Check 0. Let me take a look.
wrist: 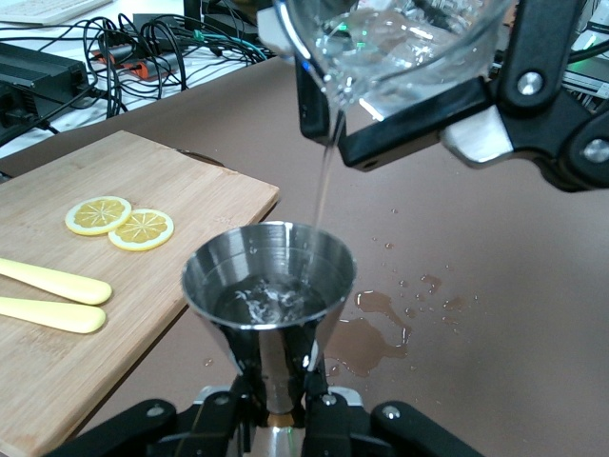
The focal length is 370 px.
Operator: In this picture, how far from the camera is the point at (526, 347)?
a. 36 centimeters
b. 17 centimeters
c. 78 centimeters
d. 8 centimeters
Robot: a
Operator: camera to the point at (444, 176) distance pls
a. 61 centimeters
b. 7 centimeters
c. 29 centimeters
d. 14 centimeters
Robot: a
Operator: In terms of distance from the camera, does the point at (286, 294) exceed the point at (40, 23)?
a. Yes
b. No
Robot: b
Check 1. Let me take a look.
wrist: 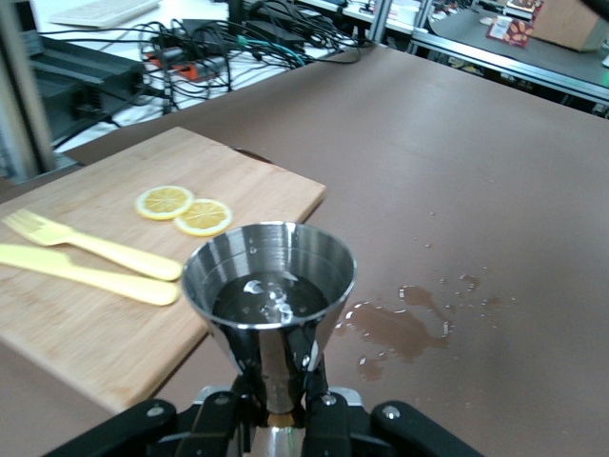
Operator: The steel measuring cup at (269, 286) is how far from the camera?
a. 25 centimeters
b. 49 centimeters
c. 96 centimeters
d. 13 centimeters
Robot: d
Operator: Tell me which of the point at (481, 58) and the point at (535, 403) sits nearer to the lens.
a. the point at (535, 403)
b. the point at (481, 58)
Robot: a
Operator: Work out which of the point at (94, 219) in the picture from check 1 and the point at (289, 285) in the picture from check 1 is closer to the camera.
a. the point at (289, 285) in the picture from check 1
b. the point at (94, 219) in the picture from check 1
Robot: a
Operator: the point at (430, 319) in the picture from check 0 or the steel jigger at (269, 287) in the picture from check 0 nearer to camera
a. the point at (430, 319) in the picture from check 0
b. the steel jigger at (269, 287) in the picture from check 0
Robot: b
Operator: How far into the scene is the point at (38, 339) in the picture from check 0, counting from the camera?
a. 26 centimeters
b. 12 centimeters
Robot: a
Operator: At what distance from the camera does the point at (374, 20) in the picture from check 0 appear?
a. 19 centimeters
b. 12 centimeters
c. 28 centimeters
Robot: b
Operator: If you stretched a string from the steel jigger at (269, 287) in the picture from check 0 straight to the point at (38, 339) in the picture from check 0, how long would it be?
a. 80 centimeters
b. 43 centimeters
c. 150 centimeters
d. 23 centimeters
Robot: d
